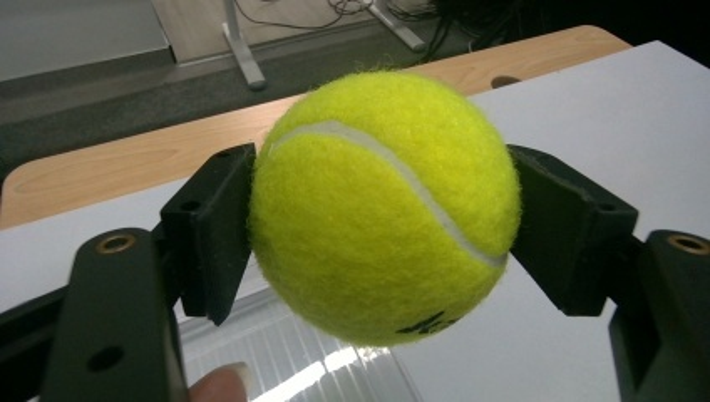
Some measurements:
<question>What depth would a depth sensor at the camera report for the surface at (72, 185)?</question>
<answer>13.0 in</answer>
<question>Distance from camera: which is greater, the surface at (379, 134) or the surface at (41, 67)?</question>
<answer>the surface at (41, 67)</answer>
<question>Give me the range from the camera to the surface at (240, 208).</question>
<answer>3.7 in</answer>
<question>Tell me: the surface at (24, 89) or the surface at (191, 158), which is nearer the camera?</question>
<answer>the surface at (191, 158)</answer>
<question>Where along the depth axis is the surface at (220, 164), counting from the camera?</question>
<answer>3.7 in</answer>
